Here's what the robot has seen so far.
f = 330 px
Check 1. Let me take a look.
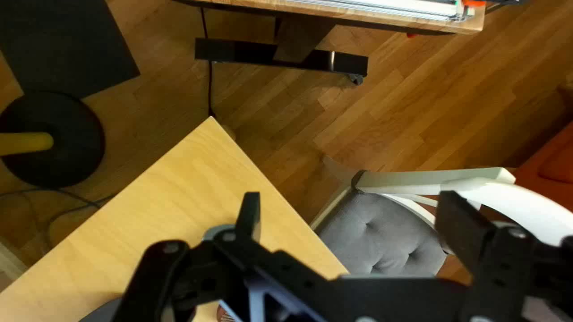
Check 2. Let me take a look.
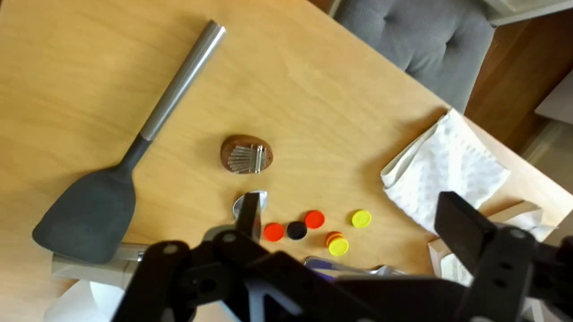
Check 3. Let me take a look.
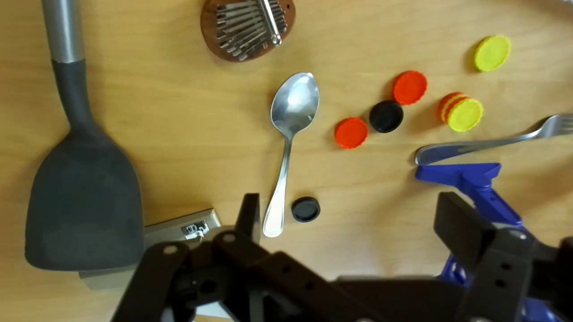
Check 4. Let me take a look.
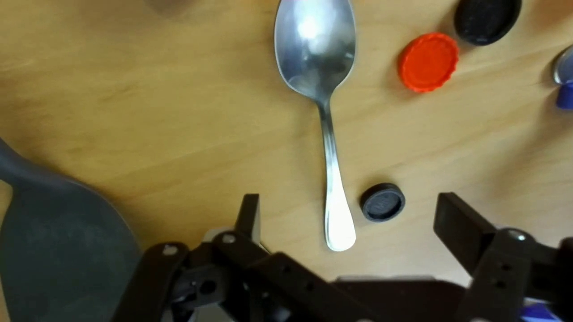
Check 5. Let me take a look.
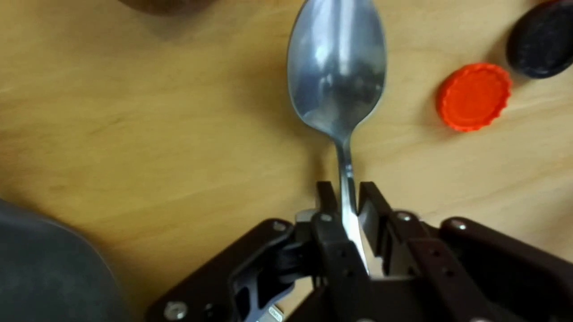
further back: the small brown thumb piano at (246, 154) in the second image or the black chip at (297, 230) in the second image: the black chip
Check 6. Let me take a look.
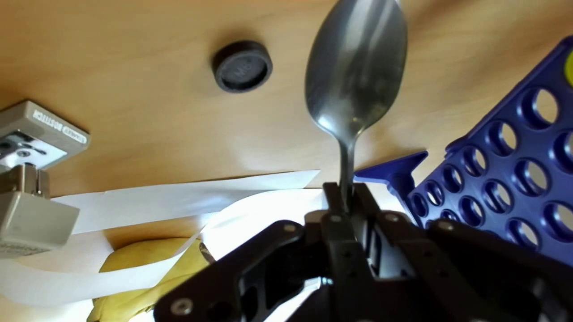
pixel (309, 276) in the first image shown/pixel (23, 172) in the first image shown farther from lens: pixel (23, 172) in the first image shown
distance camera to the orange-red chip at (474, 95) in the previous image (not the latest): 152 mm
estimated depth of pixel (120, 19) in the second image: 360 mm
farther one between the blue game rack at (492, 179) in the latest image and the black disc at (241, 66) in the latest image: the blue game rack
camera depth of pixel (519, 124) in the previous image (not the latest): 165 mm
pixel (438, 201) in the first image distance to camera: 158 mm
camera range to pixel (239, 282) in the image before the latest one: 94 mm
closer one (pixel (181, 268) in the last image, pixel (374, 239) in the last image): pixel (374, 239) in the last image
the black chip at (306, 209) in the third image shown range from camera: 357 mm
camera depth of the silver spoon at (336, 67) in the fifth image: 136 mm
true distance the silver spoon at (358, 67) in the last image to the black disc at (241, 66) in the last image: 65 mm
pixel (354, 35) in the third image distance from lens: 268 mm
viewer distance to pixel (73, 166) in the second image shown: 416 mm
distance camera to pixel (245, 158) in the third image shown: 317 mm
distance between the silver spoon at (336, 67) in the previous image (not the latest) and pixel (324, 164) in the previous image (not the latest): 52 mm
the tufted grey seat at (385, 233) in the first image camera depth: 882 mm
